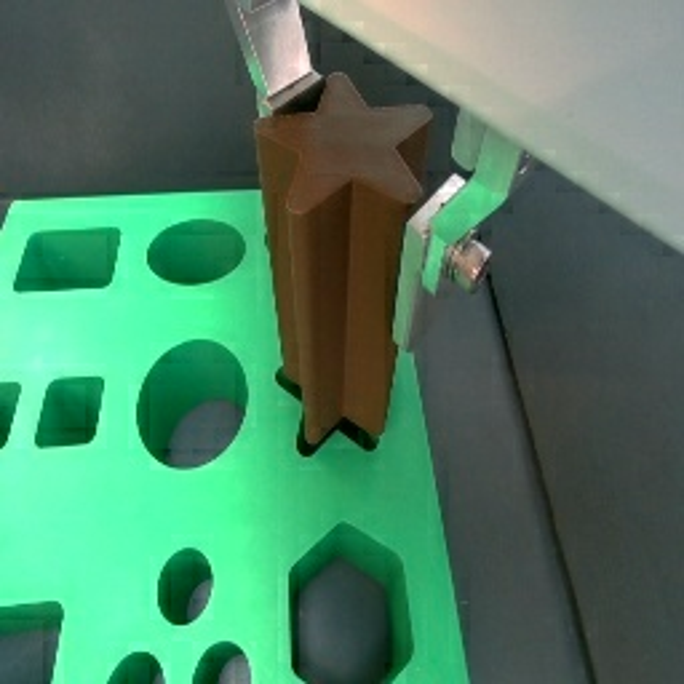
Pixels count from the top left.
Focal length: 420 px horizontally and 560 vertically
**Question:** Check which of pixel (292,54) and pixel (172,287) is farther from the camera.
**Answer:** Pixel (172,287)

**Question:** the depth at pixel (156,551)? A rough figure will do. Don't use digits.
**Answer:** One hundred seventy-two millimetres

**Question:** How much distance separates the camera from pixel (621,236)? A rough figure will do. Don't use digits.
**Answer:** Two hundred forty-two millimetres

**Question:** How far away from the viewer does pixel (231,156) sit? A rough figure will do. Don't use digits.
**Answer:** Three hundred twenty-one millimetres

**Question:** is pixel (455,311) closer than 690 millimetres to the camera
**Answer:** Yes

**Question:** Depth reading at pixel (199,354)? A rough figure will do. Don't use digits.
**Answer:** Two hundred twenty-three millimetres

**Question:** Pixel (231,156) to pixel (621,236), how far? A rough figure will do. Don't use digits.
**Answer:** Two hundred sixty-seven millimetres

